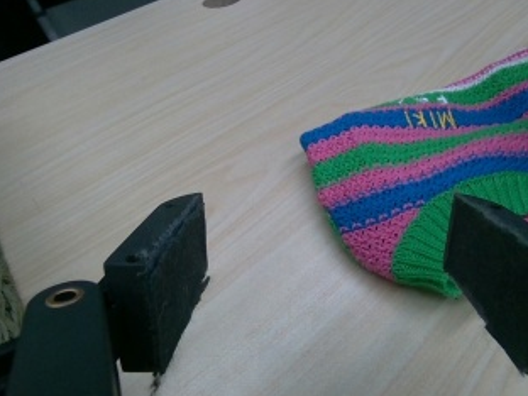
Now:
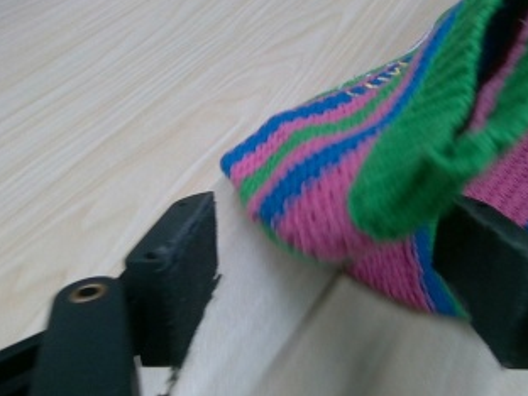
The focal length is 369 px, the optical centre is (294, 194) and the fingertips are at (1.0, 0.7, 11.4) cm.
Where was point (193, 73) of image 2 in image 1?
[314, 81]
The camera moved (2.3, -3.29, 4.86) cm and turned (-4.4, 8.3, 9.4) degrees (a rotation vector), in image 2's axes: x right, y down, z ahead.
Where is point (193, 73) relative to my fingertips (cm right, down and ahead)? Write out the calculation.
Same point in image 1: (314, 81)
Lens distortion: small
Without the rotation = (314, 81) rotated by (4.4, -8.3, -9.4) degrees = (239, 51)
Parallax in x = 239 - 193 = 46 px
Pixels from centre = 239 - 294 = -55 px
Depth = (focal length · move right - pixels from centre · move ahead) / parallax = (369 · 2.3 - (-55) · 4.86) / 46 = (848.7 - (-267.3)) / 46 = 1116 / 46 = 24.3 cm
Right of the camera = (x - centre x) · depth / focal length = (193 - 294) · 24.3 / 369 = -6.7 cm
Down from the camera = (y - centre y) · depth / focal length = (73 - 194) · 24.3 / 369 = -8.0 cm
From the fingertips = (right, down, depth) - fingertips = (-6.7, -8.0, 24.3) - (1.0, 0.7, 11.4) = (-7.7, -8.7, 12.9) cm
Between the fingers? no
